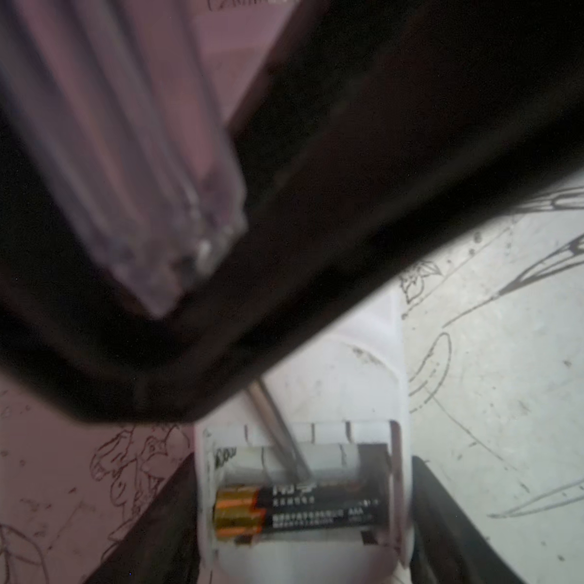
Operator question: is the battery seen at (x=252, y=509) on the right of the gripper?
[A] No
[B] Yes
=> [A] No
